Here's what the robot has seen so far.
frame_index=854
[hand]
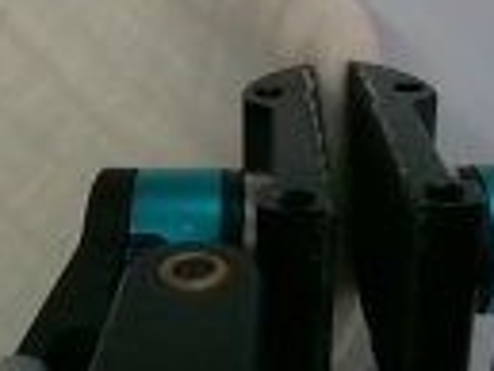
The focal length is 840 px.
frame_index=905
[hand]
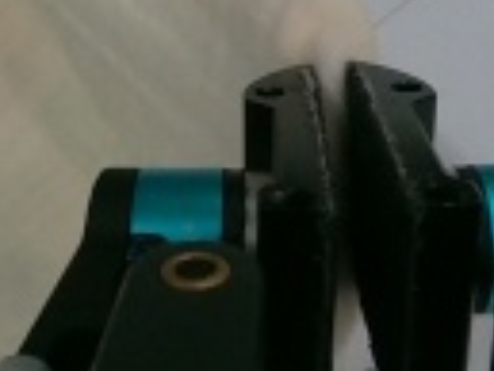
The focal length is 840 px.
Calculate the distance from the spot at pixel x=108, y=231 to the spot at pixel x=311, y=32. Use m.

0.059 metres

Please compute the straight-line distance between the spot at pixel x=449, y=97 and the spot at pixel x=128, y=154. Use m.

0.080 metres

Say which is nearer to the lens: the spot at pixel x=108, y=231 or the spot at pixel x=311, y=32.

the spot at pixel x=108, y=231

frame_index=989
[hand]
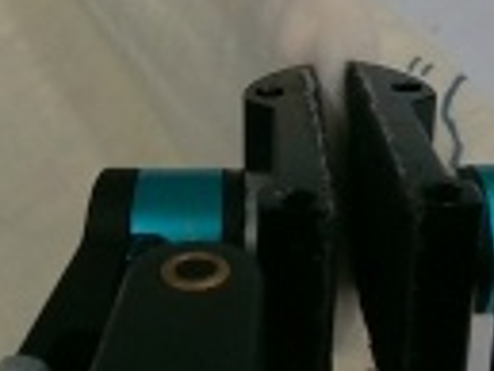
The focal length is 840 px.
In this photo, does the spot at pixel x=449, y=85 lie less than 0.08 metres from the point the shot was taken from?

nope

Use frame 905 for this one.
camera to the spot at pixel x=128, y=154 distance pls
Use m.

0.208 metres

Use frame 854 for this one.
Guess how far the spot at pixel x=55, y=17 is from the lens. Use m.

0.129 metres

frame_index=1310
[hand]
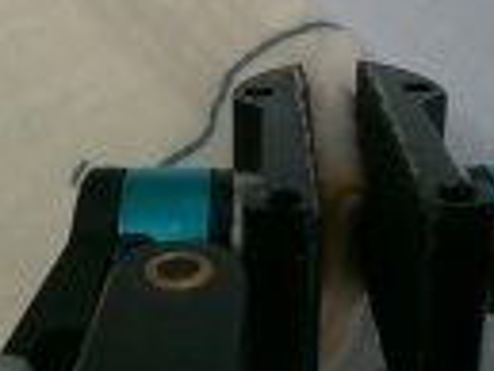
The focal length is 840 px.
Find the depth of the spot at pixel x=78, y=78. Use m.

0.130 metres

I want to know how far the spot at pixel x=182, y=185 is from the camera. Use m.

0.084 metres

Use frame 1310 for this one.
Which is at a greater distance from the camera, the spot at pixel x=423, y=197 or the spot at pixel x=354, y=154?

the spot at pixel x=354, y=154

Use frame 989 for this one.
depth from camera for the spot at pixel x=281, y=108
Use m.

0.096 metres

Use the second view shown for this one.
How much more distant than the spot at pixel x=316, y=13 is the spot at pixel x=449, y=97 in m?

0.072 metres

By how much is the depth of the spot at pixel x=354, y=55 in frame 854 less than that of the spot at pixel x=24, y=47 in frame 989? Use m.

0.104 metres

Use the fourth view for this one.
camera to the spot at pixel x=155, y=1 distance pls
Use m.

0.131 metres

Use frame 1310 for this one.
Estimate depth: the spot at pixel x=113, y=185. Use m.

0.085 metres

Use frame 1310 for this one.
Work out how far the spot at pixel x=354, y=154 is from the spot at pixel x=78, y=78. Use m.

0.052 metres

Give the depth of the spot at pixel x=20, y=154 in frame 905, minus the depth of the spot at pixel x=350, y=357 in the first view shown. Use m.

0.117 metres

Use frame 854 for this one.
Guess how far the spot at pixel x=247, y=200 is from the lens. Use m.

0.085 metres

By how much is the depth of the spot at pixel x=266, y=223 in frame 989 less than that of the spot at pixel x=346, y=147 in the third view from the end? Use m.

0.030 metres

